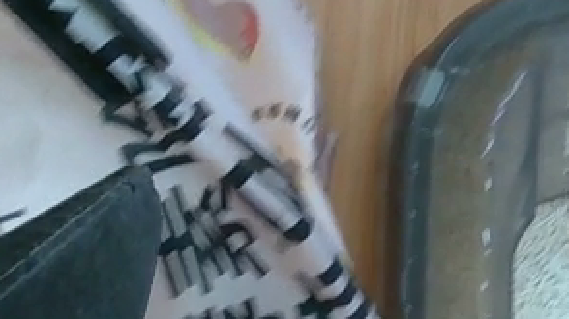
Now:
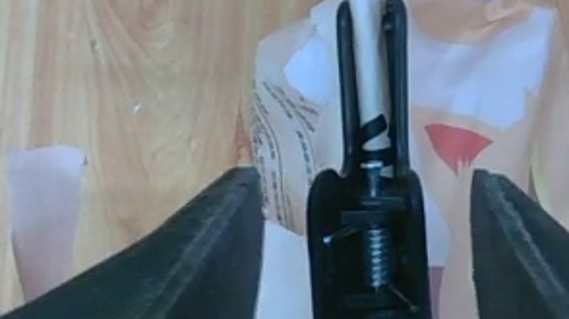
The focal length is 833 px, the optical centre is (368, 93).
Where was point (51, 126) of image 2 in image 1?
out of view
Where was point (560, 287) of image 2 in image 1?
on the gripper
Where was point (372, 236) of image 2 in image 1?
moved
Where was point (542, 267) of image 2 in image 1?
on the gripper
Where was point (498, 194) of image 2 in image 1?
on the gripper
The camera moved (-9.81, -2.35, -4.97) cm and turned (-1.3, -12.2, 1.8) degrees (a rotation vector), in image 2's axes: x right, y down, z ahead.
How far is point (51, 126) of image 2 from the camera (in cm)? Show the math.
Match in image 1: out of view, so can't triangulate
Depth by eye ≈ 30.8 cm
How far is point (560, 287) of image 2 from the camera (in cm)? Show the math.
Match in image 1: it moves with the camera, so can't triangulate
Depth by eye ≈ 9.3 cm
